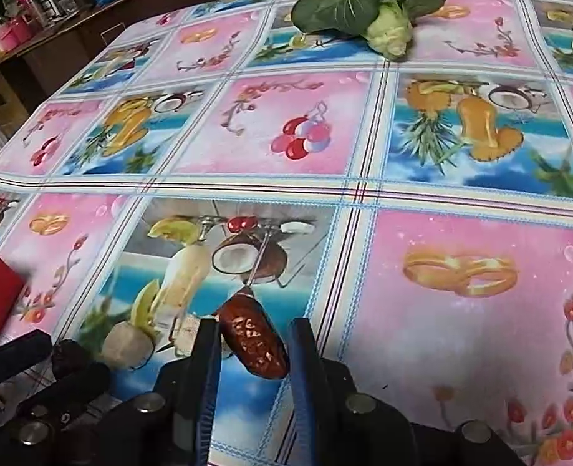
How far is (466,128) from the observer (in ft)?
0.715

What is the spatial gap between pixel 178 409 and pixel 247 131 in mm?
222

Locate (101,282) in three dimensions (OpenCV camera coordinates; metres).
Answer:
(-0.110, 0.030, 0.210)

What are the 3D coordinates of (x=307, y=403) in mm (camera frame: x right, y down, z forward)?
(5, 39, 81)

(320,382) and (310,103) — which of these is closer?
(320,382)

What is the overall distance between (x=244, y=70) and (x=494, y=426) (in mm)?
336

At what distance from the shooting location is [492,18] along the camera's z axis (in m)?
0.296

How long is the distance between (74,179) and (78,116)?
13.6 cm

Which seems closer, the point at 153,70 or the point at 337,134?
the point at 337,134

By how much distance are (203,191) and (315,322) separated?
0.117 m

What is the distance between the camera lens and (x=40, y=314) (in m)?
0.205

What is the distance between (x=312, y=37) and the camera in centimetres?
35.3

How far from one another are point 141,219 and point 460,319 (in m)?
0.192

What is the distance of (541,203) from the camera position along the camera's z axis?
0.170 m

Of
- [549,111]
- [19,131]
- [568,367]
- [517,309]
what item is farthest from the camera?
[19,131]

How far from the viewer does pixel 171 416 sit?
74 millimetres

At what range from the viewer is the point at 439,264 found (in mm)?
166

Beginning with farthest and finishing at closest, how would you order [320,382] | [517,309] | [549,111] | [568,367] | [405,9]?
[405,9] → [549,111] → [517,309] → [568,367] → [320,382]

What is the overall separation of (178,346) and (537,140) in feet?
0.783

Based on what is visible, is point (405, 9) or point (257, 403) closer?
point (257, 403)

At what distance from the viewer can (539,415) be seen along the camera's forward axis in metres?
0.112

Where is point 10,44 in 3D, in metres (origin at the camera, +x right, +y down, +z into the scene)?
(-1.288, -0.912, 1.312)

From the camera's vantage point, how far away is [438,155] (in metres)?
0.208
